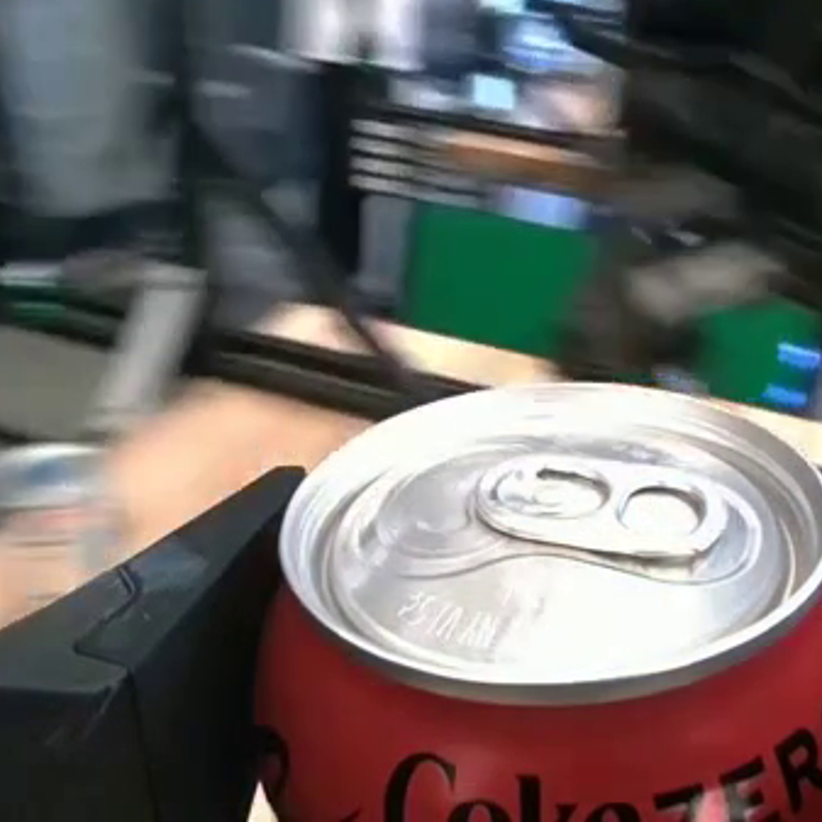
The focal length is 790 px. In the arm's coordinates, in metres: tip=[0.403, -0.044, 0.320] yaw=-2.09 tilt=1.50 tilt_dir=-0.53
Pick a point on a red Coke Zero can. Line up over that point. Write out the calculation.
Red Coke Zero can: pixel (554, 530)
Where the gripper would land: (566, 510)
Error right in the image ≈ -0.007 m
Error up in the image ≈ -0.026 m
Image right, in the arm's axes = (cos(yaw), sin(yaw)) = (cos(-2.09), sin(-2.09)) = (-0.496, -0.868)
Image up, in the arm's axes = (-sin(yaw), cos(yaw)) = (0.868, -0.496)
Move = error right × image right + error up × image up = -0.007 × (-0.496, -0.868) + (-0.026) × (0.868, -0.496) = (-0.019, 0.019) m
New position = tip + move = (0.403, -0.044) + (-0.019, 0.019) = (0.384, -0.025) m
Length of the move = √((-0.019)² + 0.019²) = 0.027 m
Lined up already (within 0.02 m)? 0.027 ≥ 0.02, so no
